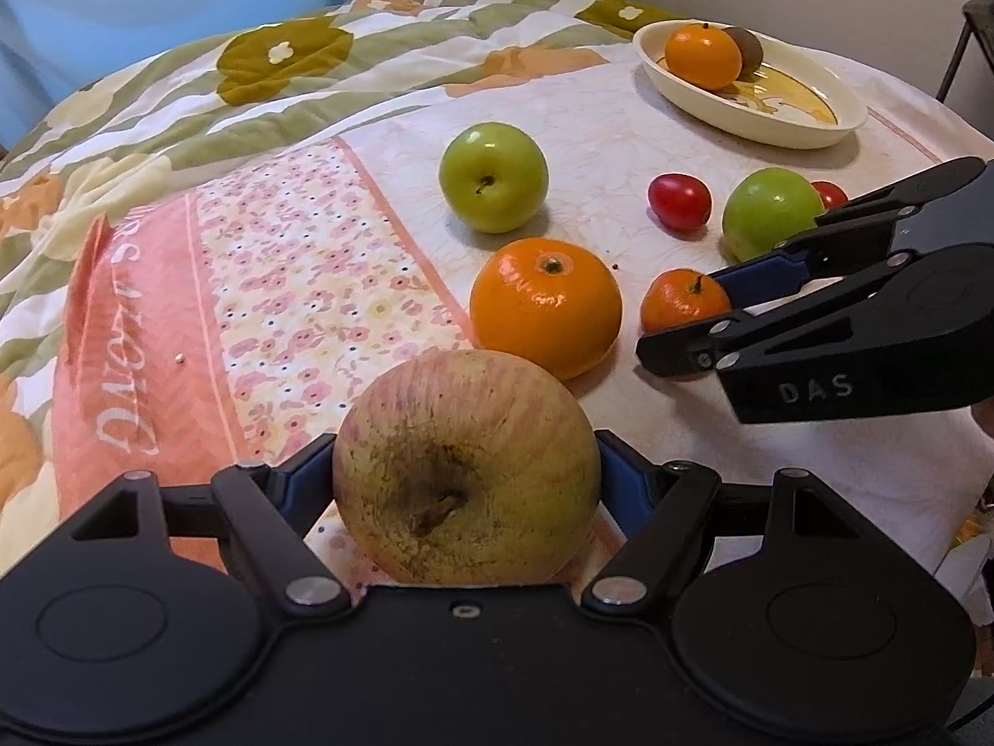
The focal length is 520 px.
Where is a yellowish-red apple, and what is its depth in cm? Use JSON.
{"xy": [466, 464], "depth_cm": 11.3}
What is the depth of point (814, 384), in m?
0.101
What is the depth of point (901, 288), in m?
0.094
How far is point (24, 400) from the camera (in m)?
0.445
